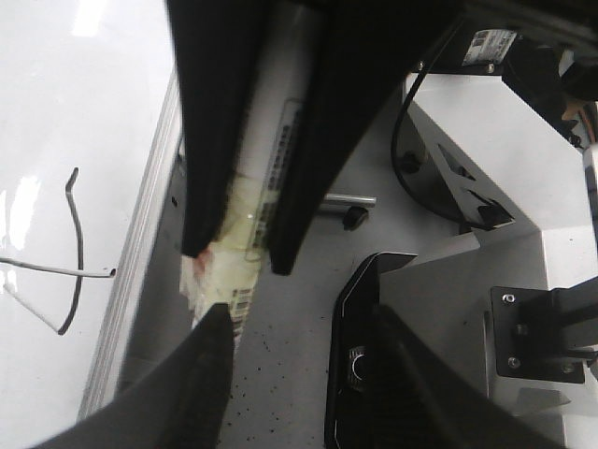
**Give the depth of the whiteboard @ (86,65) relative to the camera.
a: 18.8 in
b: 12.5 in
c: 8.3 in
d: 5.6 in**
b: 12.5 in

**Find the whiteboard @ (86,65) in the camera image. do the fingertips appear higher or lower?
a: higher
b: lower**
b: lower

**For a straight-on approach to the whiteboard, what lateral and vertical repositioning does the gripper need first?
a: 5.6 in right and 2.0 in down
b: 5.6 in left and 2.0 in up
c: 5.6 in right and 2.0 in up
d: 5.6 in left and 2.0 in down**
b: 5.6 in left and 2.0 in up

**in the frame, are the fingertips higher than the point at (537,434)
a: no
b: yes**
b: yes

